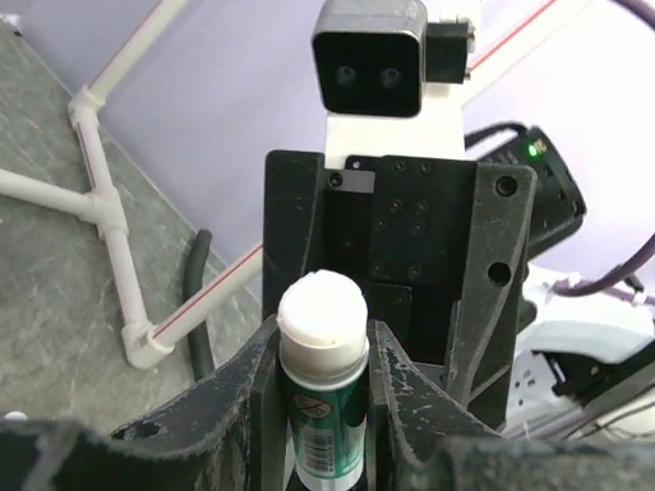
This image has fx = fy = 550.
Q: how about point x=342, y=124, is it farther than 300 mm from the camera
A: no
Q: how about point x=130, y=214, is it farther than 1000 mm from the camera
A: no
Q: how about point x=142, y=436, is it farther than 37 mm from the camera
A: yes
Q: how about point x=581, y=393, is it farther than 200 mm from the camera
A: yes
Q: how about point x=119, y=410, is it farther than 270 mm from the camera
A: yes
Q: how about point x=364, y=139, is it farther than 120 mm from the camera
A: yes
